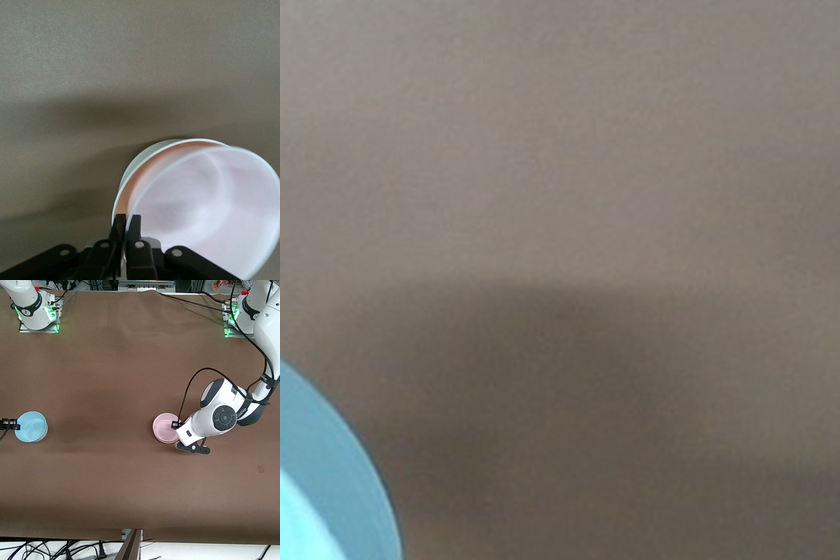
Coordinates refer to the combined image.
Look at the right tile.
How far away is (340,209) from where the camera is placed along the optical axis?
0.28m

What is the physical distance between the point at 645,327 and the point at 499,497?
0.07 meters

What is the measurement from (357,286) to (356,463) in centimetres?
12.4

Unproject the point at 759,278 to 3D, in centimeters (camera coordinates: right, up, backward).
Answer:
(5.1, 0.0, -26.4)

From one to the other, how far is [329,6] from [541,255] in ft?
0.29

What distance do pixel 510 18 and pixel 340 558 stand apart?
0.531ft

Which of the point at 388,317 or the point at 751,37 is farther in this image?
the point at 388,317

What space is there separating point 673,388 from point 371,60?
12.1 cm

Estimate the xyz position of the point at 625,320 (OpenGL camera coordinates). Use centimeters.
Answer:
(1.7, -1.1, -27.2)

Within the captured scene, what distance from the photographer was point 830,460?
0.27 meters

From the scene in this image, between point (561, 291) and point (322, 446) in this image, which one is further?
point (561, 291)

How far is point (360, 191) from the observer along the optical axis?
10.78 inches

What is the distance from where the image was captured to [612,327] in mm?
273

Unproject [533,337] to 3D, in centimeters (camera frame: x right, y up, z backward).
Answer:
(-0.8, -1.6, -27.7)

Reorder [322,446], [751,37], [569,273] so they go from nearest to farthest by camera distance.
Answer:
[322,446]
[751,37]
[569,273]

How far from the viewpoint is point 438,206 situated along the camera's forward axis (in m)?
0.27

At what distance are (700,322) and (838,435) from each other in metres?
0.05

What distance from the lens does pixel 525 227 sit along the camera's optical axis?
27.0 cm

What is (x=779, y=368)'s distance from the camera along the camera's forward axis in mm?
269

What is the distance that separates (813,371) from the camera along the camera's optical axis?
0.27m

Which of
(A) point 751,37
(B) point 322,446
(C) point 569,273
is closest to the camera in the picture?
(B) point 322,446

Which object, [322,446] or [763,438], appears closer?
[322,446]

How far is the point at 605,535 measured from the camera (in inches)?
11.30
